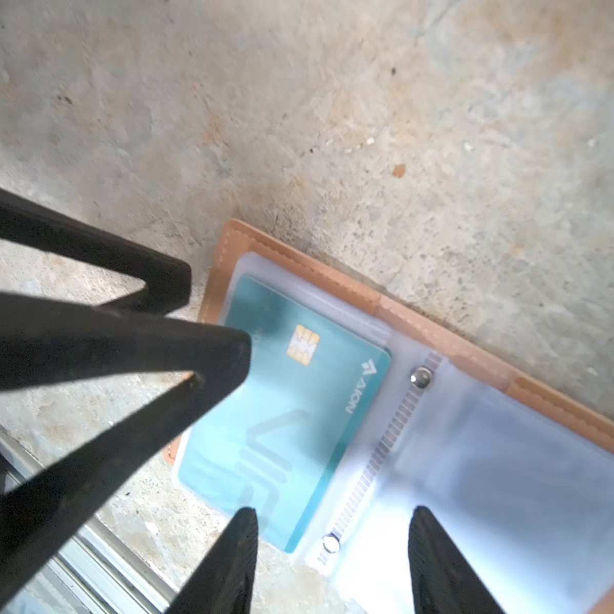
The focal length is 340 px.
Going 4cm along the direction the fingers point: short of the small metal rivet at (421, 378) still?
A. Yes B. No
B
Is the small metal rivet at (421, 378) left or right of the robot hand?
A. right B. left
A
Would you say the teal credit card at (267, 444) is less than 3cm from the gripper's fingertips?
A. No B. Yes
A
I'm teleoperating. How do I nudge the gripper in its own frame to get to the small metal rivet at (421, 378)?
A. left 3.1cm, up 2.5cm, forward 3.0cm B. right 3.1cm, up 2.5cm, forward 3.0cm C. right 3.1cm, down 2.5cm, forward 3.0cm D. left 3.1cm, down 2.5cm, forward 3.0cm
B
